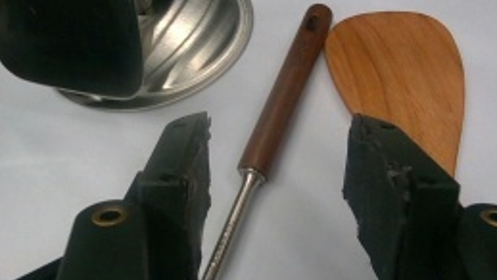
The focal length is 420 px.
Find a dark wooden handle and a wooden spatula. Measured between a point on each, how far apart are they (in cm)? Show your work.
Dark wooden handle: at (279, 102), depth ≈ 22.4 cm
Wooden spatula: at (402, 73), depth ≈ 23.5 cm
Gap across the image ≈ 7.3 cm
Depth gap = 23.5 - 22.4 = 1.1 cm
Distance = √(gap across the image² + depth gap²) = √(7.3² + 1.1²) = 7.4 cm
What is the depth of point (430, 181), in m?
0.07
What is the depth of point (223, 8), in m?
0.28
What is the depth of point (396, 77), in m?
0.23
